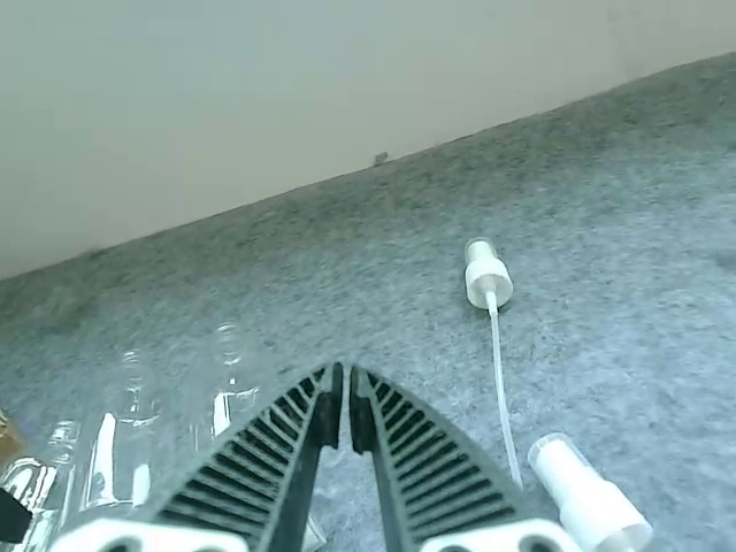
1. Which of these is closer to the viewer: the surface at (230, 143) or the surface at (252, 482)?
The surface at (252, 482)
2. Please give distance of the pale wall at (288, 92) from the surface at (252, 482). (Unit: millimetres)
349 millimeters
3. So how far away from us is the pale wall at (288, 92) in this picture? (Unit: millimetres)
388 millimeters
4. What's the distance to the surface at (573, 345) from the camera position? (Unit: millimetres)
239 millimeters
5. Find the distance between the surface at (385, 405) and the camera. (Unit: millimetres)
109 millimeters
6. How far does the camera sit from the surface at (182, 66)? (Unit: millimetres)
367 millimeters
